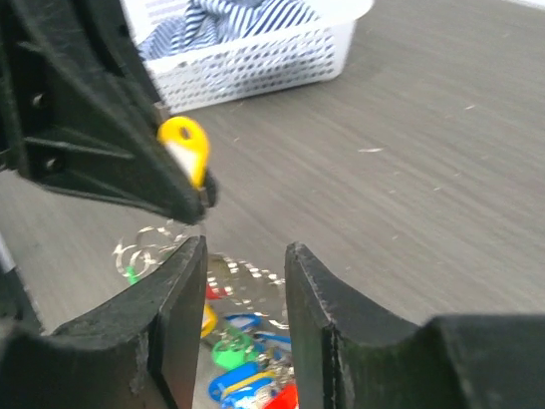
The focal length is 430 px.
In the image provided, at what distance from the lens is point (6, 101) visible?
163mm

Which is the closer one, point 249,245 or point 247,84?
point 249,245

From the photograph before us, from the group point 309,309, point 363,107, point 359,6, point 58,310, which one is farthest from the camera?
point 363,107

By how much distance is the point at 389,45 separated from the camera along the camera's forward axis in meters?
0.579

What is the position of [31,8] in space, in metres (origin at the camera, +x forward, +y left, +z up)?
(0.142, 0.083, 0.067)

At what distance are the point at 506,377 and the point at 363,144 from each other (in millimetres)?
461

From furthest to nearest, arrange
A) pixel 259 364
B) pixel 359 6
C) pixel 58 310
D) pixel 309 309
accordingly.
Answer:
pixel 359 6 > pixel 58 310 > pixel 259 364 > pixel 309 309

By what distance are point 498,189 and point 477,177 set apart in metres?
0.022

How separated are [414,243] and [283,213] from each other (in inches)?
5.08

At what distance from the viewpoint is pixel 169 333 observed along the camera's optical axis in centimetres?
8.3

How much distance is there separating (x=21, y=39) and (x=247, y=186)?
0.329 meters

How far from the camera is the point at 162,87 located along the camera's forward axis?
0.511 m

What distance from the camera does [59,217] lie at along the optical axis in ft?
1.626

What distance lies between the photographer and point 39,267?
45.7 centimetres

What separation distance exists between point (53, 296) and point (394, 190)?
36.2cm

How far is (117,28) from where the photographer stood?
0.567ft

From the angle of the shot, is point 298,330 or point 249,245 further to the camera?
point 249,245

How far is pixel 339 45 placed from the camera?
1.645ft

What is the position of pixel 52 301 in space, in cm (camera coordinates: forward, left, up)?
(42.7, 22.4, -9.9)

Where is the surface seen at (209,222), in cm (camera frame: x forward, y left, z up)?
(45.1, 6.6, -1.9)

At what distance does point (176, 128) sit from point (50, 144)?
5.6cm

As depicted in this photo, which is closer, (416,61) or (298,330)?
(298,330)

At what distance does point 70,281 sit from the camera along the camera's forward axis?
0.438 m
